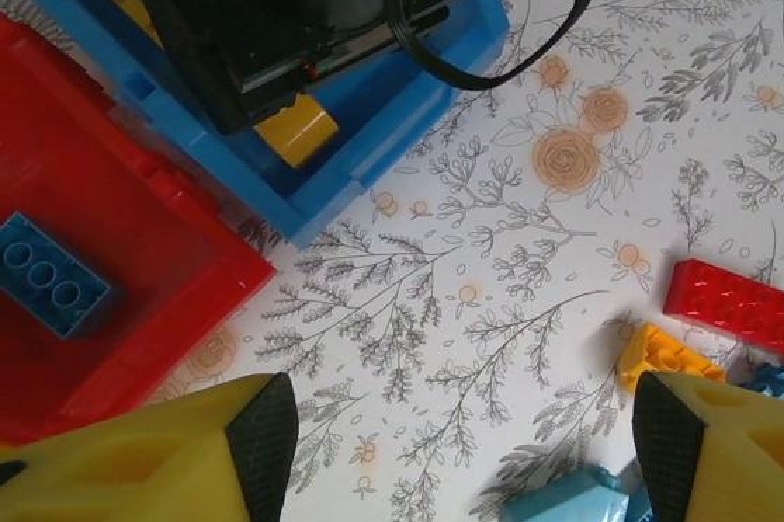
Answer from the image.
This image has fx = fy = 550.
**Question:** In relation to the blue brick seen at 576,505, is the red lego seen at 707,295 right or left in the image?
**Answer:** right

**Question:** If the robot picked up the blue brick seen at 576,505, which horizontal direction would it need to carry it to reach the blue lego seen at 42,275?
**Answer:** left

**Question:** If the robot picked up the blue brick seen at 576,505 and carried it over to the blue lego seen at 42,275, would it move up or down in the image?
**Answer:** up

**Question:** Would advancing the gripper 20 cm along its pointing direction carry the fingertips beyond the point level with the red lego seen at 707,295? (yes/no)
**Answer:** yes

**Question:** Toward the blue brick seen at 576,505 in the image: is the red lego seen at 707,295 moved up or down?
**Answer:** down

